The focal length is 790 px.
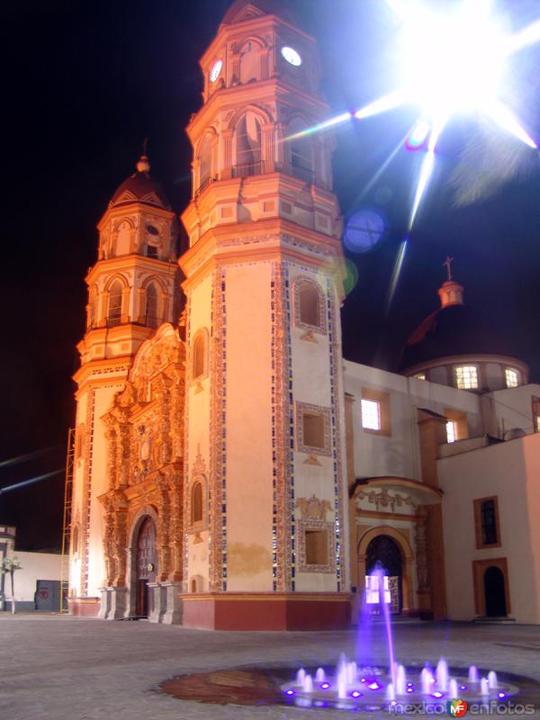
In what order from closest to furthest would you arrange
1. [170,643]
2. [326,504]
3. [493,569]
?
[170,643] < [326,504] < [493,569]

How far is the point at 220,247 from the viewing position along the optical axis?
2298cm

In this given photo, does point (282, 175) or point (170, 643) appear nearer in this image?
point (170, 643)

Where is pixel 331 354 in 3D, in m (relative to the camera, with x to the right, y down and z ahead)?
(1.78, -0.17, 22.86)

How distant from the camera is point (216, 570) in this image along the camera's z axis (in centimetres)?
2011

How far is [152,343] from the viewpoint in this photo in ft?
96.5

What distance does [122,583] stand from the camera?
2866cm

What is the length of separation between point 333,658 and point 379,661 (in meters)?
0.72

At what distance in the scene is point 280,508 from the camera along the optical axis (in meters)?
20.3

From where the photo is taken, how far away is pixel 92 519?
3177cm

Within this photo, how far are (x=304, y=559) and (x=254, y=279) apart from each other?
7.87 meters

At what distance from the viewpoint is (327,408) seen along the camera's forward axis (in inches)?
871

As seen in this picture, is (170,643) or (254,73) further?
(254,73)

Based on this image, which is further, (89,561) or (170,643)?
(89,561)

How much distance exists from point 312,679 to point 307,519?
36.8 ft

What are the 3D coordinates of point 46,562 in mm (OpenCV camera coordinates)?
(-14392, 13002, 50875)

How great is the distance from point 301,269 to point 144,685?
15.8 m

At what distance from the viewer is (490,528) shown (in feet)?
83.0

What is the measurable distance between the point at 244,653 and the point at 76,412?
950 inches

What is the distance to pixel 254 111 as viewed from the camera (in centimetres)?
2442

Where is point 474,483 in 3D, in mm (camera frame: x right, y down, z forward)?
(6729, 4067, 25984)

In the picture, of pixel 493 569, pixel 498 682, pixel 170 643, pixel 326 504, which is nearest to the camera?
pixel 498 682

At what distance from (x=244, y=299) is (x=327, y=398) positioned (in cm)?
365
